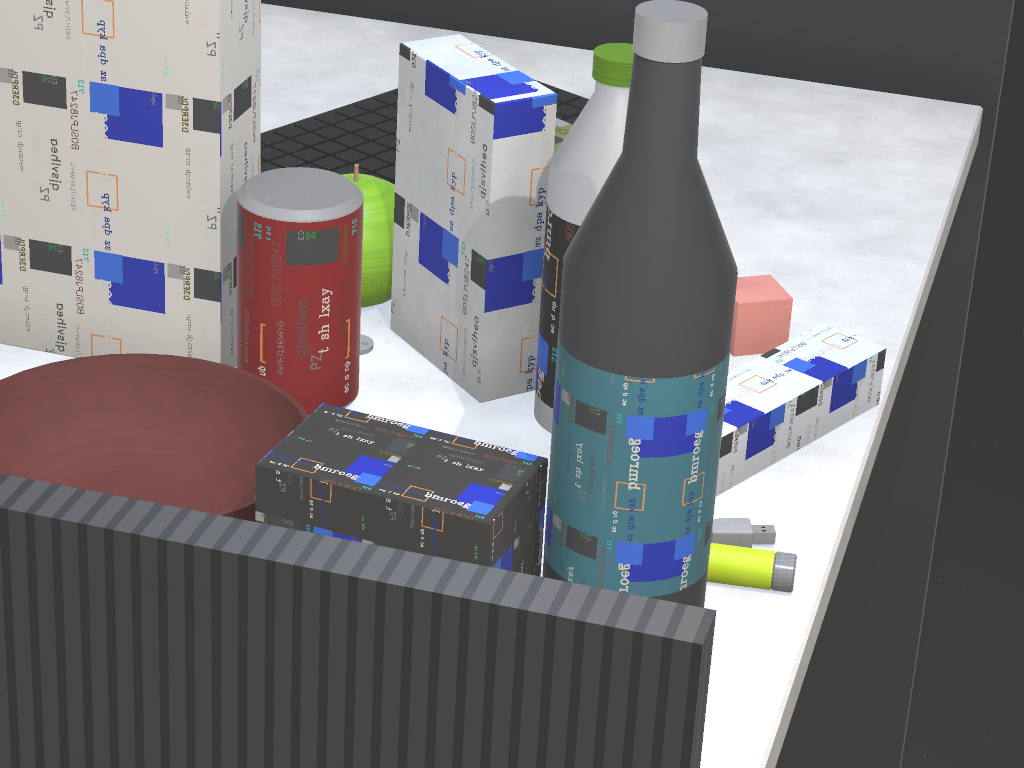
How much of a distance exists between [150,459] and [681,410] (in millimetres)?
327

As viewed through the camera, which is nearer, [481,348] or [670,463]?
[670,463]

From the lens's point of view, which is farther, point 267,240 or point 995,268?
point 995,268

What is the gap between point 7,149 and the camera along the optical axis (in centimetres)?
134.3

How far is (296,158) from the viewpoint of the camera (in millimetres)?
1620

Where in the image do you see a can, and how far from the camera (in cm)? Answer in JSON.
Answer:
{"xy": [301, 283], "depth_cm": 129.6}

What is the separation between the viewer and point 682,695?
744mm

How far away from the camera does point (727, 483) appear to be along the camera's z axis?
4.230ft

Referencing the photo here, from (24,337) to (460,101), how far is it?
0.284 meters

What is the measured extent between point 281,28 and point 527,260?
618 mm

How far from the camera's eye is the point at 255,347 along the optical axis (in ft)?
4.332

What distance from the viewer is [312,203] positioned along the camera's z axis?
1.290 metres

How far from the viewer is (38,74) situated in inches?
51.89

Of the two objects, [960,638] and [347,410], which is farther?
[960,638]

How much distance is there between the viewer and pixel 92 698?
0.807m

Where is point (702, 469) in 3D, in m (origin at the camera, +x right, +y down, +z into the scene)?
(0.084, 0.038, 1.104)

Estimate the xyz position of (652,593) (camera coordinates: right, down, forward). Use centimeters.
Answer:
(6.3, 9.4, 112.0)

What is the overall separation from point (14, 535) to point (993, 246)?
8.583 feet

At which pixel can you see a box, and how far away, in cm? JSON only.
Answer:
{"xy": [470, 213], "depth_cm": 133.1}
